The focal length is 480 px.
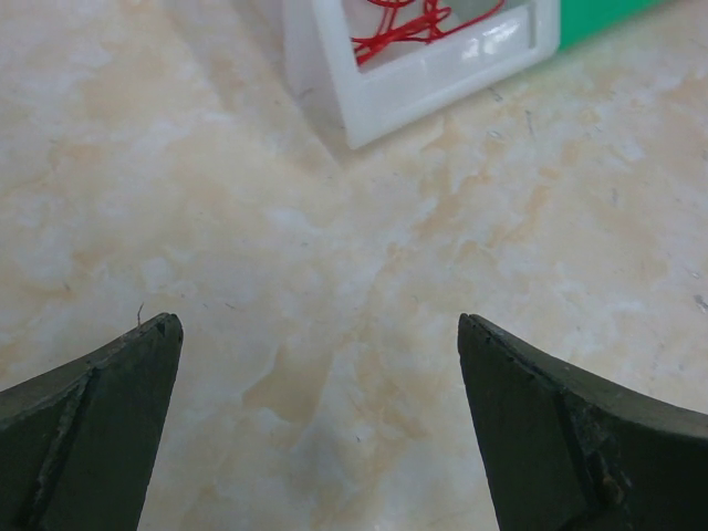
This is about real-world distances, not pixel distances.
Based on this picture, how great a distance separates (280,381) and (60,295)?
0.348 ft

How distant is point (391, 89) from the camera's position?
0.693 feet

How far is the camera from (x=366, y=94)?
0.206 m

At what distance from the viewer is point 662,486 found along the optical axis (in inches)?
2.51

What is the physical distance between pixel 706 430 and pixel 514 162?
20.7 cm

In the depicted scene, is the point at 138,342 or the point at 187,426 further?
the point at 187,426

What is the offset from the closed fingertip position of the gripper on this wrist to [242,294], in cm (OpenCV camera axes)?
(-3.9, -0.6, 6.5)

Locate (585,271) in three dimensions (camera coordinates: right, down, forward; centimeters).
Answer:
(11.1, 0.3, 23.9)

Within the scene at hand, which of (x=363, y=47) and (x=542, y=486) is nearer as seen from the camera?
(x=542, y=486)

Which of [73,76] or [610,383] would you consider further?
[73,76]

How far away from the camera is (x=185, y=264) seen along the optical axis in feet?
0.706

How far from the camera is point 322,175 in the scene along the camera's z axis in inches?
9.38

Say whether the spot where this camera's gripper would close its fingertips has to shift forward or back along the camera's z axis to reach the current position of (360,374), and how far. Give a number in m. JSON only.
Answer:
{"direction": "forward", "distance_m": 0.061}

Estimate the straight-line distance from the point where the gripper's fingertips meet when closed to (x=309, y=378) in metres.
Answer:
0.065

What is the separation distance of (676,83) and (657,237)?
0.101m

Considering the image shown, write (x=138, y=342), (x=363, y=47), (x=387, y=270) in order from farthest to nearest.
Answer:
1. (x=363, y=47)
2. (x=387, y=270)
3. (x=138, y=342)

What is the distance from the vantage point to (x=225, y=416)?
19.7 cm

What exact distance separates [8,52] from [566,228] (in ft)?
1.003

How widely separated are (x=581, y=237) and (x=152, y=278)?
208 millimetres

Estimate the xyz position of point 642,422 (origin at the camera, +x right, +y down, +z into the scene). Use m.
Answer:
(0.041, 0.023, 0.072)

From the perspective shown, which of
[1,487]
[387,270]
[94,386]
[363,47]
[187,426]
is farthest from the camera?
[363,47]

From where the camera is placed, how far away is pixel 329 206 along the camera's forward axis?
233 mm

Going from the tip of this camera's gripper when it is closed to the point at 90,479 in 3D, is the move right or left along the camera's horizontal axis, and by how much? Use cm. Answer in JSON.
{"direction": "left", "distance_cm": 3.9}

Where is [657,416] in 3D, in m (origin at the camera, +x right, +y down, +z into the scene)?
(0.046, 0.023, 0.076)

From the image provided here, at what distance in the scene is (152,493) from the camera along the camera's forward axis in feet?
0.604

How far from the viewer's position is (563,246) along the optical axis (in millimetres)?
242

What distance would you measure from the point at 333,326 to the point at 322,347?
0.035 feet
